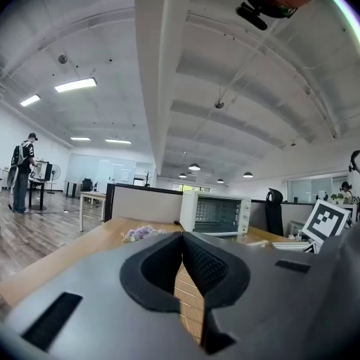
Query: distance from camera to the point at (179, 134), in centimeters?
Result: 444.2 centimeters.
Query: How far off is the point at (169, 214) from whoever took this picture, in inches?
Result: 31.5 inches.
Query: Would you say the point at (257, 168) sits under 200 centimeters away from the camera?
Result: No.
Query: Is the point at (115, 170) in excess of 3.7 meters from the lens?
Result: Yes.
